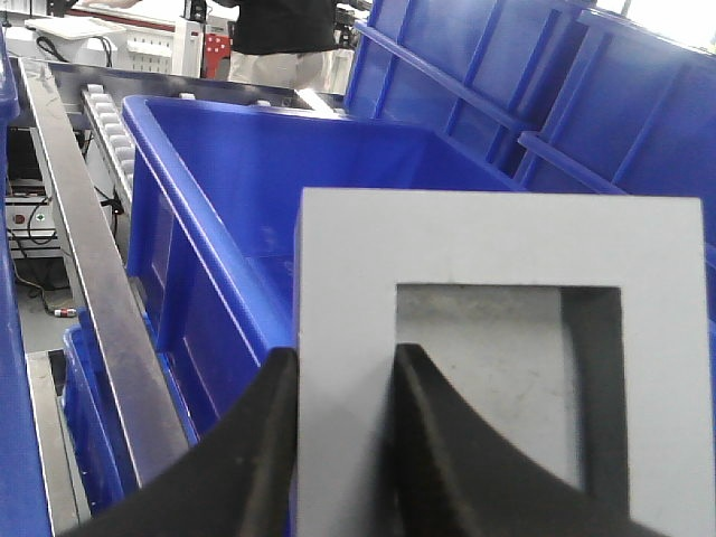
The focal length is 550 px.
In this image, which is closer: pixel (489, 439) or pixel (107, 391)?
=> Pixel (489, 439).
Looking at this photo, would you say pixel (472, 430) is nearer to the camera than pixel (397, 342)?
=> Yes.
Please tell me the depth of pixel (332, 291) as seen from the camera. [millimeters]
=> About 109 millimetres.
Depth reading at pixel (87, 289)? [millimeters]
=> About 471 millimetres.
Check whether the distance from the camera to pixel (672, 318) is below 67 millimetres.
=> No.
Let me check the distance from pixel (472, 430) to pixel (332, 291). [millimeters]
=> About 39 millimetres.
